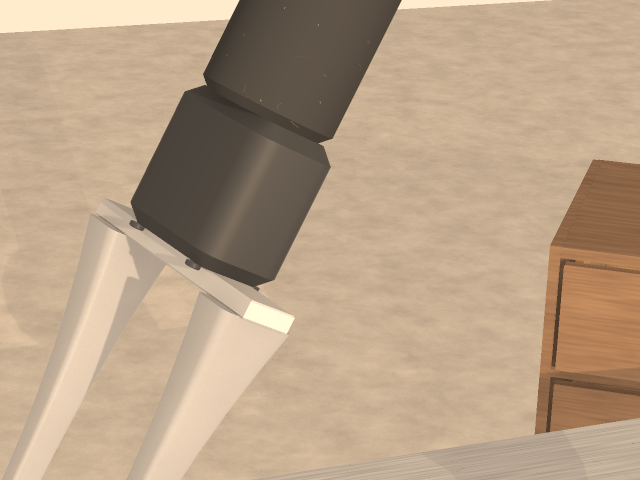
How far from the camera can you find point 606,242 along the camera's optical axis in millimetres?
1801

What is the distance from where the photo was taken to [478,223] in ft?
12.147

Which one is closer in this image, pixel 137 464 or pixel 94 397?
pixel 137 464

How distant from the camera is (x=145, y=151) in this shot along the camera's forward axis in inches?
159.78

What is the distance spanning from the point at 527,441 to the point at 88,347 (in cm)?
80.1

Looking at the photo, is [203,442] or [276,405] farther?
[276,405]

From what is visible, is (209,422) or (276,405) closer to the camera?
(209,422)

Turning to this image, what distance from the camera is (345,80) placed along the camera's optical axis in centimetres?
57.8

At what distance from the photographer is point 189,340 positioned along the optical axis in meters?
0.567

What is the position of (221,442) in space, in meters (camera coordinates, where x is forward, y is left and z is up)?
(2.756, 0.138, -0.284)

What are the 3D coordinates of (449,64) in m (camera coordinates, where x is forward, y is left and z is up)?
(4.848, -0.320, 0.434)

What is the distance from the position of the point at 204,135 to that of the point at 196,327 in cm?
5.9

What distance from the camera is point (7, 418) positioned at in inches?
110.39

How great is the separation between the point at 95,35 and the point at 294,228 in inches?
176.27

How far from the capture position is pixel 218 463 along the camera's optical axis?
269.2 centimetres

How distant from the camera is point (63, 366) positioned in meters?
0.615

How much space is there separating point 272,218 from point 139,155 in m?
3.478

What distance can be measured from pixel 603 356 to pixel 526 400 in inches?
45.24

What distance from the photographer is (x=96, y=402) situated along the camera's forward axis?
9.408 feet

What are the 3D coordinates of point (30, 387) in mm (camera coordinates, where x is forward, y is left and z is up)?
(2909, 429, -219)

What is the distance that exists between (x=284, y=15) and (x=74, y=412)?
0.485ft
